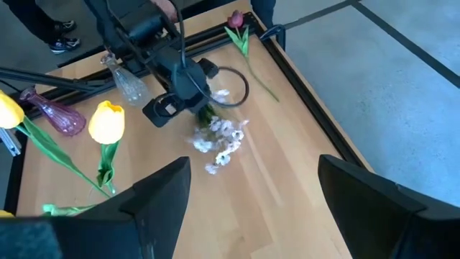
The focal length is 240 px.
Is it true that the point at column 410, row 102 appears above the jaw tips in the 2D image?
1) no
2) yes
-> 2) yes
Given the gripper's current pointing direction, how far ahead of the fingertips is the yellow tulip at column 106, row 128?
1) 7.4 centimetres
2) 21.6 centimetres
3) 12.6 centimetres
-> 3) 12.6 centimetres
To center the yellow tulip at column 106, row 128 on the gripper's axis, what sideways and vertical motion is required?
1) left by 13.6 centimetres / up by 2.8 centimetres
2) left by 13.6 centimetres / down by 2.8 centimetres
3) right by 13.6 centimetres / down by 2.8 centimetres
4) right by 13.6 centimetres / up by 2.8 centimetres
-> 2) left by 13.6 centimetres / down by 2.8 centimetres
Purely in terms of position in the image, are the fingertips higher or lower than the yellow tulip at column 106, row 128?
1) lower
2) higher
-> 1) lower
